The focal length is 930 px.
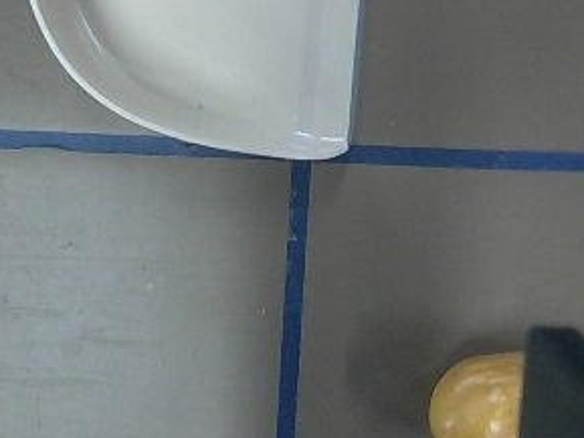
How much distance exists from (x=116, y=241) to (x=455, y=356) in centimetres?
18.4

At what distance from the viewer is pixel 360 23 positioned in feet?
1.60

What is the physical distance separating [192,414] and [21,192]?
147mm

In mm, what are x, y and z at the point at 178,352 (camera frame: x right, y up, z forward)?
(-59, -70, 492)

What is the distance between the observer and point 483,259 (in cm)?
50.1

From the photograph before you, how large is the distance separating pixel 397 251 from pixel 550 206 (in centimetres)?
8.1

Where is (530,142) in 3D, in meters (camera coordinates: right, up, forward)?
(0.120, 0.040, 0.497)

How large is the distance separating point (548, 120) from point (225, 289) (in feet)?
0.61

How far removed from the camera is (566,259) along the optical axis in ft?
1.65

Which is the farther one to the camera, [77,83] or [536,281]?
[536,281]

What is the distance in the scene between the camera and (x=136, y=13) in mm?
475

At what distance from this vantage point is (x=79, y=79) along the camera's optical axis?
1.504ft

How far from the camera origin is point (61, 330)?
48.5 cm

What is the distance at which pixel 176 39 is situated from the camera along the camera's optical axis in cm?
47.8

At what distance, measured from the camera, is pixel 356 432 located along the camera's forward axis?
1.649 ft

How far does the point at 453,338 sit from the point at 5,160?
250mm

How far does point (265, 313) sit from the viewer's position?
49.4 cm

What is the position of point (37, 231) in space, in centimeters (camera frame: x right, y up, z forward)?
(-13.3, -0.7, 47.9)

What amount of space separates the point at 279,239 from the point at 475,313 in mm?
107
